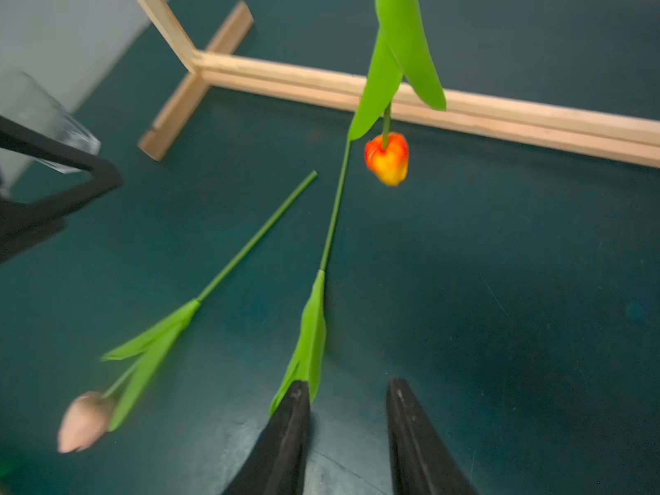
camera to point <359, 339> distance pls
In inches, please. 10.2 in
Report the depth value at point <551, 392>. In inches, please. 8.4 in
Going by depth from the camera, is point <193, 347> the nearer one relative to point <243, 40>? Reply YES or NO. YES
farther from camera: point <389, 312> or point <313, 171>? Point <313, 171>
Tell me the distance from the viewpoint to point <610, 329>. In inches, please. 8.7 in
